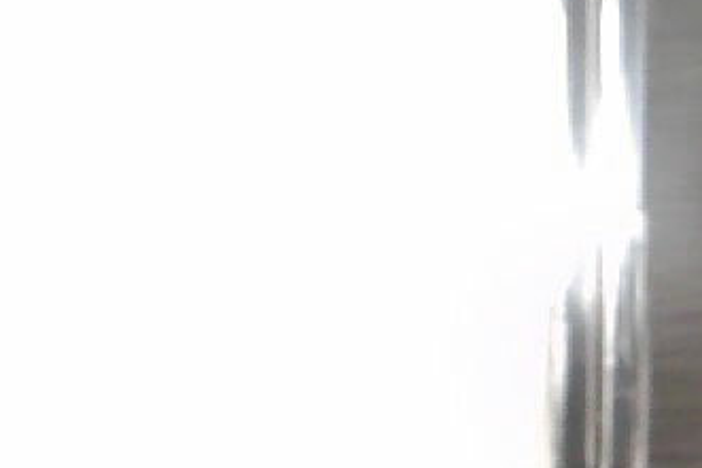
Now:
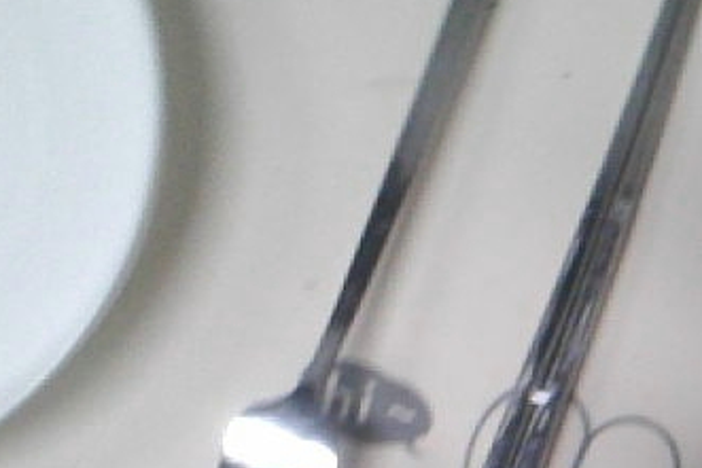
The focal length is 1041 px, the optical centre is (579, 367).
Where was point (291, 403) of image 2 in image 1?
out of view
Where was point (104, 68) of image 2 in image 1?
out of view
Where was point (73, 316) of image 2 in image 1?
out of view
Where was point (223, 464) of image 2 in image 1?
out of view
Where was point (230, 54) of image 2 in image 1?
out of view
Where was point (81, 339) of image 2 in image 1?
out of view
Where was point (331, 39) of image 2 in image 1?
out of view
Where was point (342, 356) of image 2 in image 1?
out of view
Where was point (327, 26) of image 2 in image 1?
out of view
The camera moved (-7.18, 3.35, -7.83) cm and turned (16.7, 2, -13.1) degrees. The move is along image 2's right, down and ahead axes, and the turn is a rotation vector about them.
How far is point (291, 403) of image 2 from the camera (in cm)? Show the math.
Same point in image 1: out of view, so can't triangulate
Depth ≈ 22.9 cm
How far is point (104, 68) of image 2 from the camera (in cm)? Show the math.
Same point in image 1: out of view, so can't triangulate
Depth ≈ 24.4 cm
